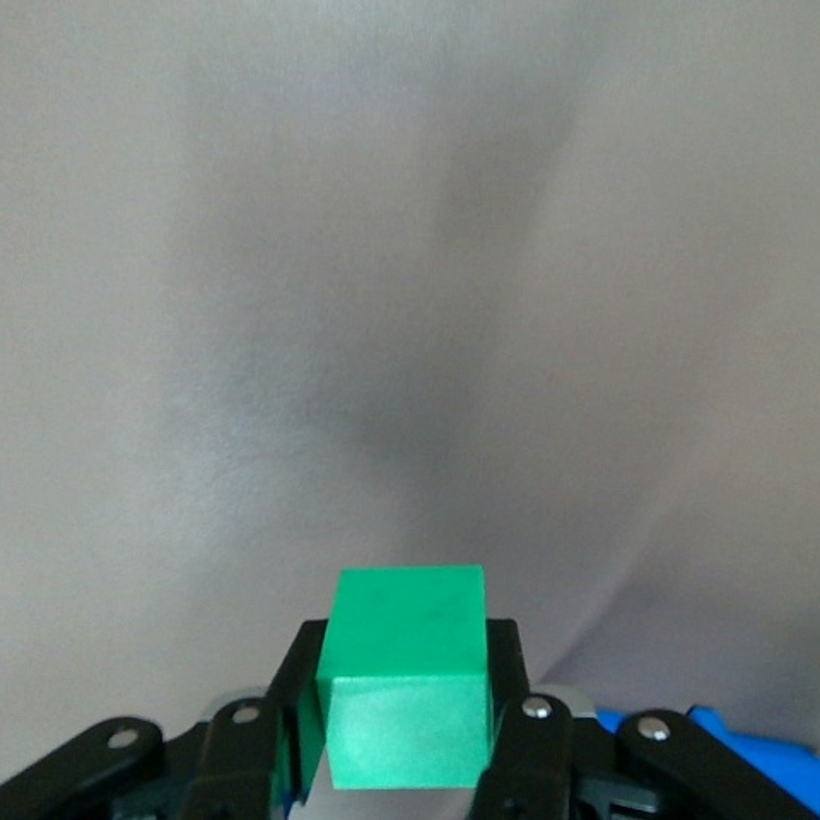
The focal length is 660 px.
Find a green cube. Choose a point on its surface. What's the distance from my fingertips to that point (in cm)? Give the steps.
Where the fingertips would meet: at (408, 653), depth: about 16.4 cm
Green cube: at (404, 665), depth: about 13.2 cm
Forward = object depth - fingertip depth = 13.2 - 16.4 = -3.2 cm
Right of the fingertips: about 0.1 cm
Down from the fingertips: about -0.9 cm
Distance = sqrt(forward^2 + right^2 + down^2) = sqrt((-3.2)^2 + 0.1^2 + (-0.9)^2) = 3.3 cm
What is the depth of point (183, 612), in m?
0.336
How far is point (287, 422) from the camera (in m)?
0.290
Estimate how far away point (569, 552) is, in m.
0.348
